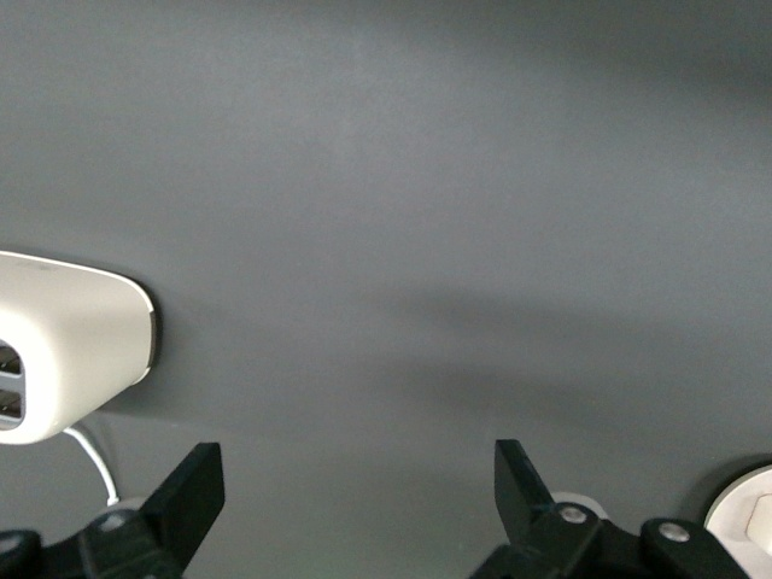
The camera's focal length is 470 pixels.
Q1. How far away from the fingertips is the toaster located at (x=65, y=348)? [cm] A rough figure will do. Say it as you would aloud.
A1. thirty-six centimetres

